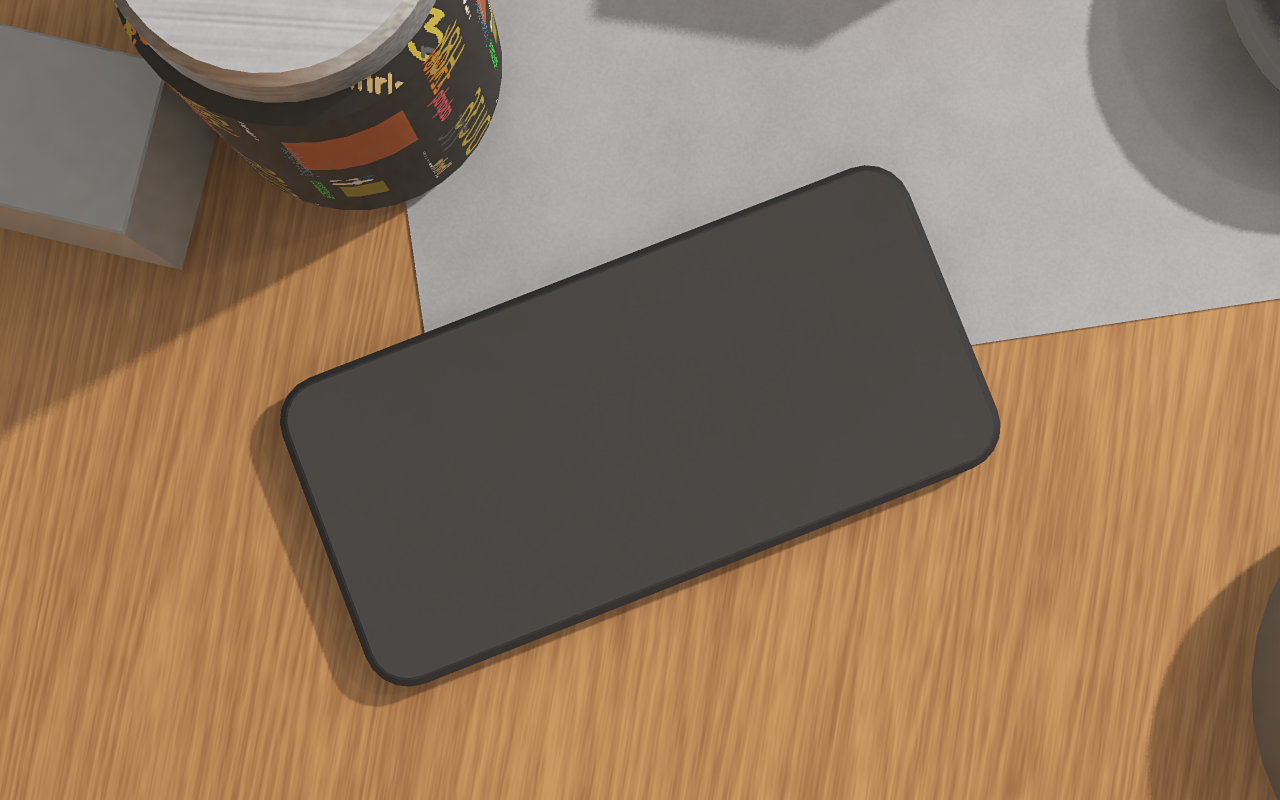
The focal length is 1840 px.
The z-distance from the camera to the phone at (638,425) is 41.4 cm.
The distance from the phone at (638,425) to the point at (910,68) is 10.5 cm.
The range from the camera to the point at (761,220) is 41.8 cm.
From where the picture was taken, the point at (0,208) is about 38.4 cm away.
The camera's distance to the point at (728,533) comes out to 41.2 cm.
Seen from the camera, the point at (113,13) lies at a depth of 43.1 cm.
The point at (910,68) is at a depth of 42.9 cm.
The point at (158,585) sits 42.0 cm from the camera.
